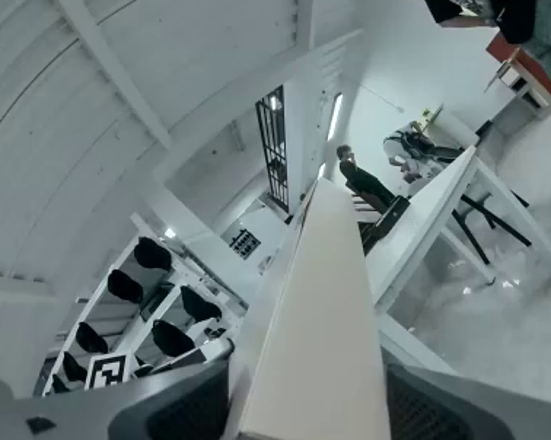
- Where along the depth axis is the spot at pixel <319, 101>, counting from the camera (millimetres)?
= 4024
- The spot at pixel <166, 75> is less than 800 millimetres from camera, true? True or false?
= false
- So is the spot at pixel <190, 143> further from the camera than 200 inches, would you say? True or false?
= false
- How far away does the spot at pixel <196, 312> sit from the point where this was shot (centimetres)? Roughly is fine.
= 101
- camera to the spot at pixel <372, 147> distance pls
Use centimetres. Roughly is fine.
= 452
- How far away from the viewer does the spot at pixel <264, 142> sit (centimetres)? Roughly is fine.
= 581
